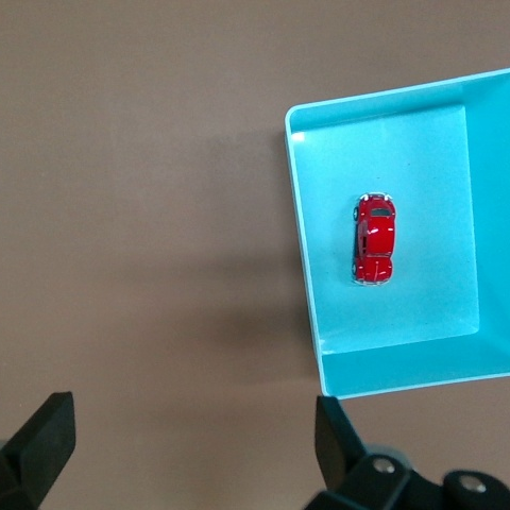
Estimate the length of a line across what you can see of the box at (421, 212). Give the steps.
Real size ≈ 31.9 cm
Edge pixels: (405, 88), (445, 383)
Size in pixels = √((445 - 405)² + (383 - 88)²) = 298 px
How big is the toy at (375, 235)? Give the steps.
Real size ≈ 10.8 cm
Edge pixels: (374, 283), (376, 195)
Size in pixels = √((376 - 374)² + (283 - 195)²) = 88 px
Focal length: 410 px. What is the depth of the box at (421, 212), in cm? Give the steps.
Distance = focal length · real size / size in pixels = 410 · 31.9 / 298 = 43.9 cm
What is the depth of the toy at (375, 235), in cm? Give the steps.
Distance = focal length · real size / size in pixels = 410 · 10.8 / 88 = 50.3 cm
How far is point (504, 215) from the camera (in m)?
0.459
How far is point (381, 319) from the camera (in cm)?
54.4
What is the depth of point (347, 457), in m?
0.113
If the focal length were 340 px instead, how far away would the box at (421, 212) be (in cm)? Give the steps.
Distance = focal length · real size / size in pixels = 340 · 31.9 / 298 = 36.4 cm
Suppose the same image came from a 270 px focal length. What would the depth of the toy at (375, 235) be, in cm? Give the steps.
Distance = focal length · real size / size in pixels = 270 · 10.8 / 88 = 33.1 cm
